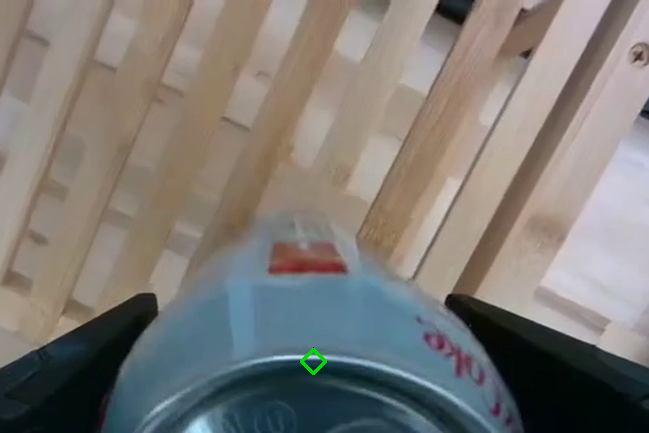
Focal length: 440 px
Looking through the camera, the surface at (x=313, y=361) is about 5.9 centimetres away.
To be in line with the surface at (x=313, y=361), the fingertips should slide 0.5 centimetres left.
